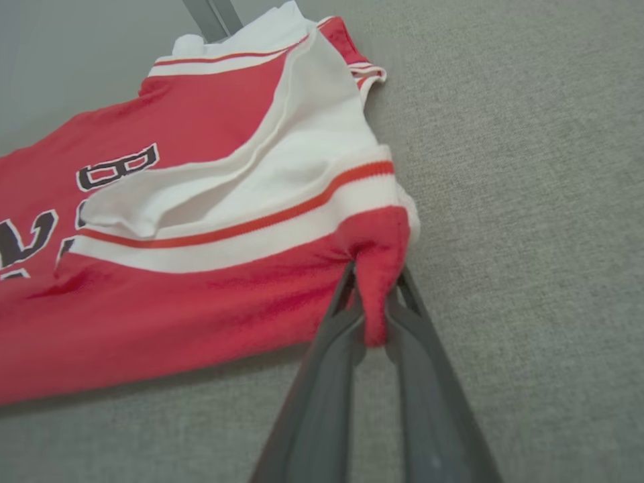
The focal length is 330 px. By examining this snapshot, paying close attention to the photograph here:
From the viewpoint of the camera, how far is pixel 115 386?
0.482 feet

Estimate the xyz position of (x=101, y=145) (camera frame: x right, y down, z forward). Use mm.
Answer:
(-154, -68, 250)

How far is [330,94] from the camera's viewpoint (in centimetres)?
14.5

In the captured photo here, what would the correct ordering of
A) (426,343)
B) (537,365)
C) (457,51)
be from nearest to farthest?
(426,343), (537,365), (457,51)

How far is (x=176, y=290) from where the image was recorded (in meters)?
0.14

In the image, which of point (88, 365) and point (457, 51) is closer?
point (88, 365)

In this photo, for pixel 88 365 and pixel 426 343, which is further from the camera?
pixel 88 365

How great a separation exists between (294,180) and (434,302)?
7.0 cm

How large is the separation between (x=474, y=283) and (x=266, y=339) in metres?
0.08

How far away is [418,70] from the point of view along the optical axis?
0.19 metres

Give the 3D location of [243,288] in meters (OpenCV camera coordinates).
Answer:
(-0.029, 0.018, 0.130)

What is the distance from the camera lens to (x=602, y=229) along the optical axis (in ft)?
0.34

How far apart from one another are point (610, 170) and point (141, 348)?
19.5 cm

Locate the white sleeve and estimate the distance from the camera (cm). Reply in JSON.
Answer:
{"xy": [310, 117], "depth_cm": 14.4}

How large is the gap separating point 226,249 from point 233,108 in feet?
0.39

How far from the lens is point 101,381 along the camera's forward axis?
0.14 metres

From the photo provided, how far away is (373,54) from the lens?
0.700ft

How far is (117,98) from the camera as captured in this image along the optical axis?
0.32 metres
